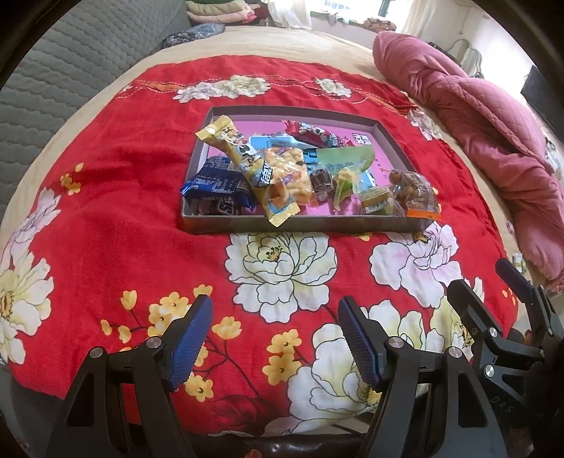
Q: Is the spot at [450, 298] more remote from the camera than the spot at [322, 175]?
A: no
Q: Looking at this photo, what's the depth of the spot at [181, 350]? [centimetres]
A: about 7.2 cm
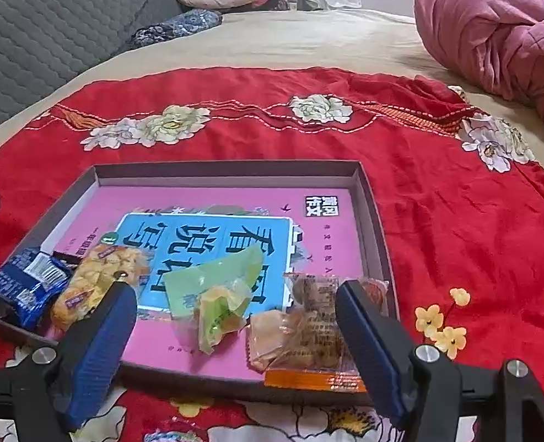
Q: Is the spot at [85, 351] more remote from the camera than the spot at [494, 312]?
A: no
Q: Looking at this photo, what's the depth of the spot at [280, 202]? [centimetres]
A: about 32.8 cm
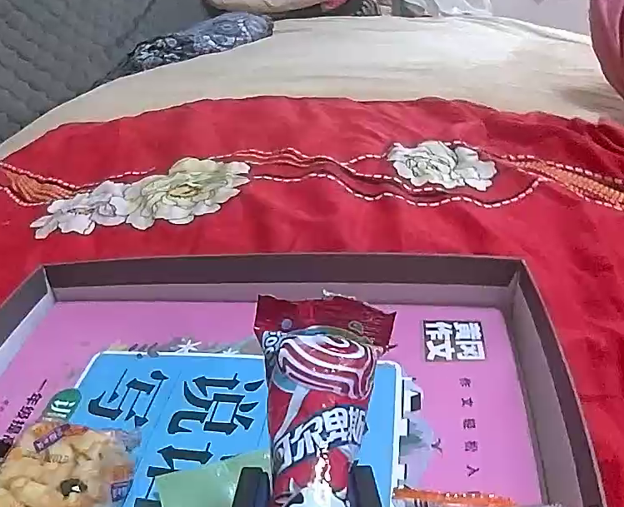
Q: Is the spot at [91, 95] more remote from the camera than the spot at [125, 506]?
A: yes
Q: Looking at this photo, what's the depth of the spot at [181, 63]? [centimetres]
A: about 110.9 cm
